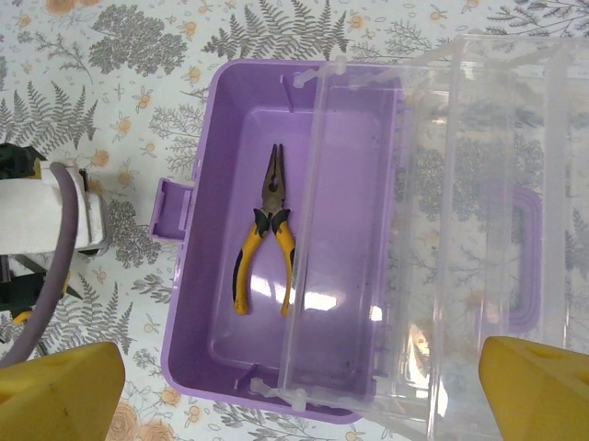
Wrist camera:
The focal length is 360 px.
The distance between the lens and point (261, 265) is 334 millimeters.
The depth of point (147, 43) is 404 millimeters.
Taking depth into account, the purple handle at (527, 256) and the pliers at (264, 233) are 230 millimeters apart.
From where the picture was taken, the purple handle at (527, 256) is about 305 millimeters away.
Between point (121, 345) and point (147, 43), the distance is 328 millimeters.
The pliers at (264, 233) appears at a camera distance of 331 millimeters.
The distance of point (261, 265) from point (212, 330) is about 74 millimeters.
